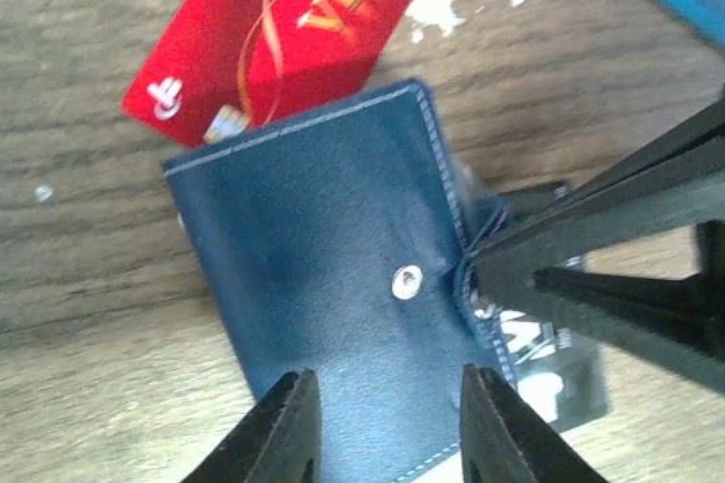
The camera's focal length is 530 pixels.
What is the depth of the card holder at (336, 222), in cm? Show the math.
True size ≈ 10.2 cm
Edge pixels: (304, 114), (442, 461)
Apparent size = √((442 - 304)² + (461 - 114)²) = 373 px
Distance = focal length × true size / apparent size = 530 × 10.2 / 373 = 14.5 cm
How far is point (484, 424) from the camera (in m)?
0.079
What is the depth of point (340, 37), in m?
0.158
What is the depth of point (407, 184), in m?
0.143
